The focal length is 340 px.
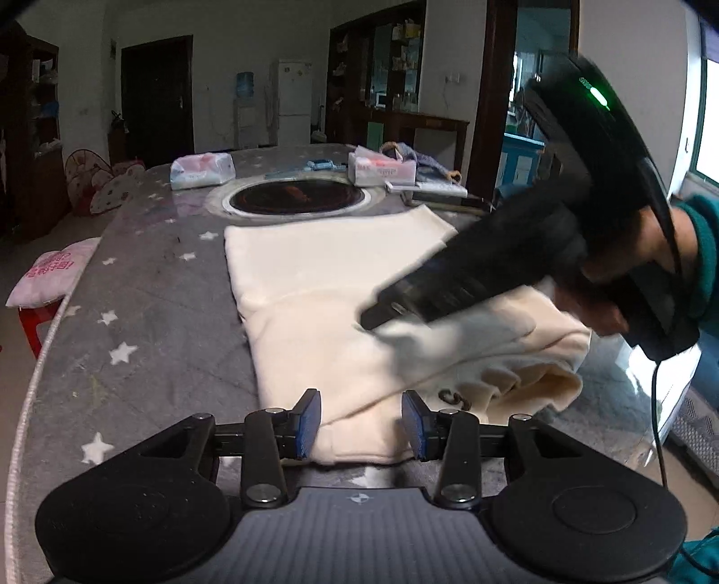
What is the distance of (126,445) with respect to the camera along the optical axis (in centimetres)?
15.0

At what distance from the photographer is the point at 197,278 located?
301 millimetres

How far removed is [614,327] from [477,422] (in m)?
0.091

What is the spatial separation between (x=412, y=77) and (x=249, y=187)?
10.596 feet

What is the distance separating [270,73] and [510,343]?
194.36 inches

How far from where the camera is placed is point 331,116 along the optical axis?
4089 millimetres

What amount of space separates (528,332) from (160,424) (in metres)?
0.266

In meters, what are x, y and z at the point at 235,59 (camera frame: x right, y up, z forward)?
(-1.718, 3.508, 3.310)

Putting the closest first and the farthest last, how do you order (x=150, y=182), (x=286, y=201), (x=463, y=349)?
(x=463, y=349)
(x=286, y=201)
(x=150, y=182)

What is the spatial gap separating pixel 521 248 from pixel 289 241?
288 millimetres

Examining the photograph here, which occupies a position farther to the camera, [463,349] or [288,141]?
[288,141]

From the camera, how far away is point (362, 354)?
201mm

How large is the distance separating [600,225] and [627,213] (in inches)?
0.51

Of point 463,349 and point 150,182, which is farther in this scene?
point 150,182

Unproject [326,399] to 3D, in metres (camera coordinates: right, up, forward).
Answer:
(-0.019, -0.045, 0.177)

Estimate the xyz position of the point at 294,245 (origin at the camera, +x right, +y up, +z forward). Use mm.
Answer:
(-72, 76, 349)

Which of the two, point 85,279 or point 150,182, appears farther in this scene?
point 150,182

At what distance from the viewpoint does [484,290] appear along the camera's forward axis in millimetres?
134

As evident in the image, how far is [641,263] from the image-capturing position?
10.1 centimetres

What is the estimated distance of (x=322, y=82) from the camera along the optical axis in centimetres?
399.7

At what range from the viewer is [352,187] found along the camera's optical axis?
595mm

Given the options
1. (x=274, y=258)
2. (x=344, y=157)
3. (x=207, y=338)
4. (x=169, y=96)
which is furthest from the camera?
(x=169, y=96)

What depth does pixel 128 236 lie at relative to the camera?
39.2 cm
